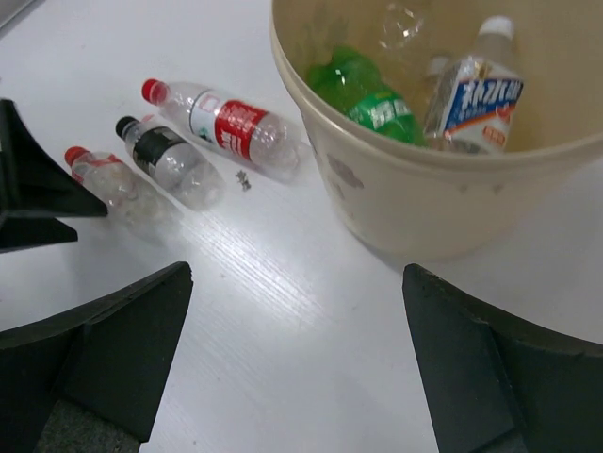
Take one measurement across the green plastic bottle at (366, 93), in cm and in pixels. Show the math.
Actual size ≈ 10.0 cm
Edges: (326, 64), (423, 135)
Size in the image = √((423 − 326)² + (135 − 64)²) = 120 px
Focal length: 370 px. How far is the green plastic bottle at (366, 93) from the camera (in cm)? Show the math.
Distance from the camera = focal length × actual size / size in the image = 370 × 10.0 / 120 = 30.8 cm
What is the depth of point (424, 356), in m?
0.123
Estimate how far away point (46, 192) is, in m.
0.316
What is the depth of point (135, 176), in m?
0.446
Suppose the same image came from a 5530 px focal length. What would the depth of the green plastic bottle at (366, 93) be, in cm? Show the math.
Distance from the camera = focal length × actual size / size in the image = 5530 × 10.0 / 120 = 460.8 cm
